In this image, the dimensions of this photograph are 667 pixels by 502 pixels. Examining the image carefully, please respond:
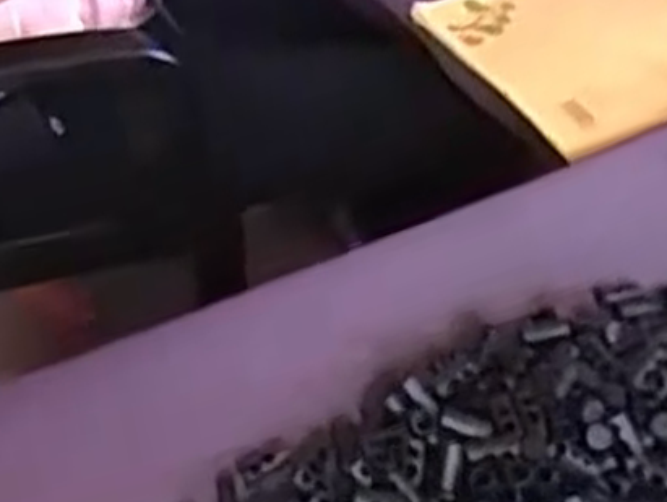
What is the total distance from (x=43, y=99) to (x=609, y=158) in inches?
14.19

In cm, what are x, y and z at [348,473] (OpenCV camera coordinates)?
(0.5, 7.7, 41.7)

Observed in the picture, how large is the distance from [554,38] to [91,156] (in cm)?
30.6

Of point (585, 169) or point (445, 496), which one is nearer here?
point (445, 496)

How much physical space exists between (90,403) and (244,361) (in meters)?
0.06

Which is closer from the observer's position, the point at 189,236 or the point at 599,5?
the point at 599,5

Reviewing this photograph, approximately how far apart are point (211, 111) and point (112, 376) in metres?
0.36

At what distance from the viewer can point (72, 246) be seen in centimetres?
82.3

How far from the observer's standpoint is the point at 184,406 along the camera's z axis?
1.454ft

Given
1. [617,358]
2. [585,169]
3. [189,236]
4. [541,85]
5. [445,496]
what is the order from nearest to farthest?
[445,496]
[617,358]
[585,169]
[541,85]
[189,236]

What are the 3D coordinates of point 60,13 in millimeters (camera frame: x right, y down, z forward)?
(-174, -151, 753)

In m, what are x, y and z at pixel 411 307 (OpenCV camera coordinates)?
(0.031, 0.023, 0.490)

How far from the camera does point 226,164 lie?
2.677 ft

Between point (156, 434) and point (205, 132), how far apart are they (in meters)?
0.38

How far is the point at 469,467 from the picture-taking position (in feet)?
1.37

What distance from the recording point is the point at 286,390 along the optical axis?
0.46 metres

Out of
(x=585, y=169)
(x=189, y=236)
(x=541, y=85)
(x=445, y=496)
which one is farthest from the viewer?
(x=189, y=236)

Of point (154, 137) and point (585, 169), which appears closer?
point (585, 169)

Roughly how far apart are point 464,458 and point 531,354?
5.5 centimetres

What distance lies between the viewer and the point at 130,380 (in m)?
0.45

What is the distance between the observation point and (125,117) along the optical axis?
763mm

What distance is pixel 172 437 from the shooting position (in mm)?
434

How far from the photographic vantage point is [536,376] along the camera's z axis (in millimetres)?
441
